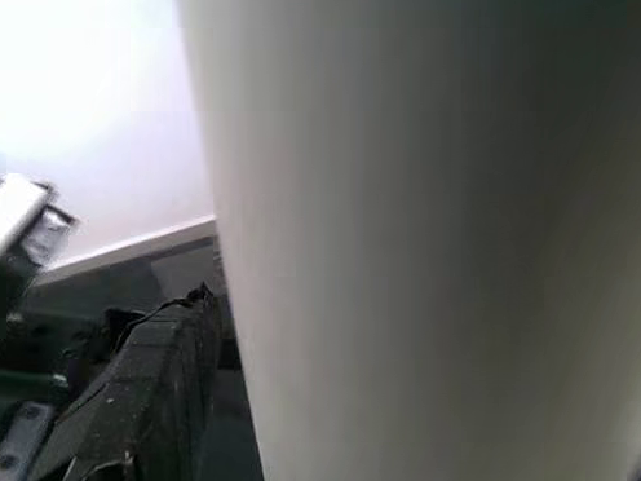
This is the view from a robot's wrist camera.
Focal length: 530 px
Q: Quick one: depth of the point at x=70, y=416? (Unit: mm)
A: 75 millimeters.
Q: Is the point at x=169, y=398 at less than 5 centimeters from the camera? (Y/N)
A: N
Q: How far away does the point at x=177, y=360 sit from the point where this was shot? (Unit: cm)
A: Roughly 8 centimeters.
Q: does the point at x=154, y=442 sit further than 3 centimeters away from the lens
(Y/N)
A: Y
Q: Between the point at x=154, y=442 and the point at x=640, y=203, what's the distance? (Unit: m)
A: They're about 0.06 meters apart.
